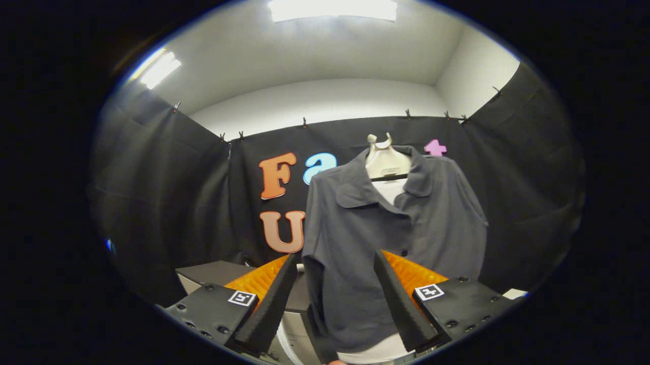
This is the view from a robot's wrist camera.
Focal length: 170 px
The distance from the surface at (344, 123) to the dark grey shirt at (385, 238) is 45.8in.
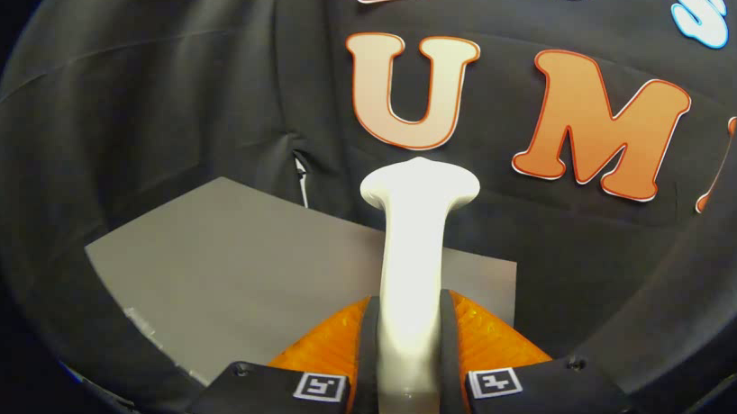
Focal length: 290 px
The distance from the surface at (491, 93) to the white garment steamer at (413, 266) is 21.4in.
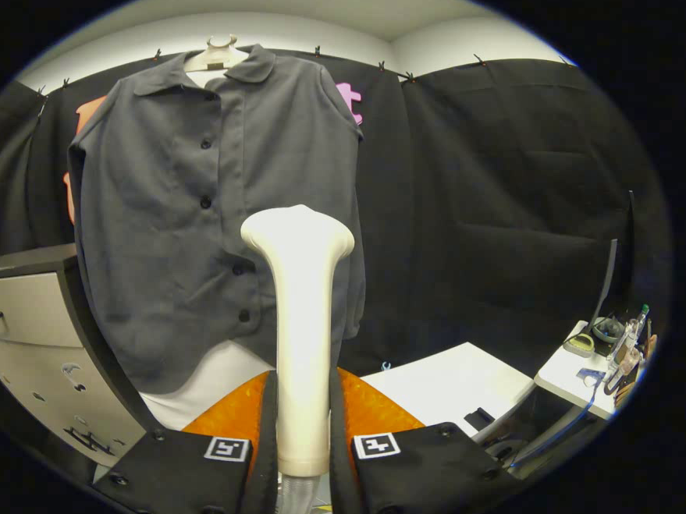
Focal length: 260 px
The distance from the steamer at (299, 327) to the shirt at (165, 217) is 10.4in.
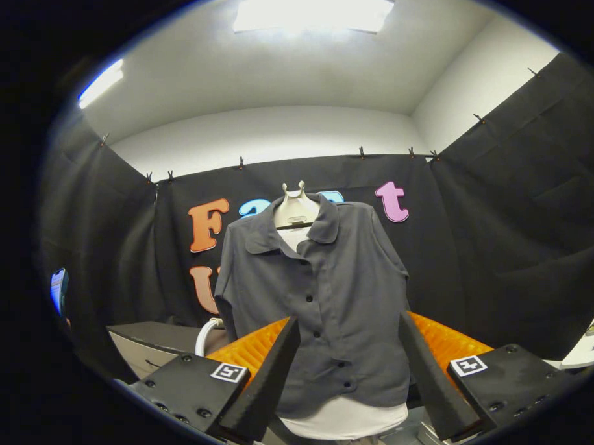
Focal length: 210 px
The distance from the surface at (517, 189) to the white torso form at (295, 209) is 46.0in.
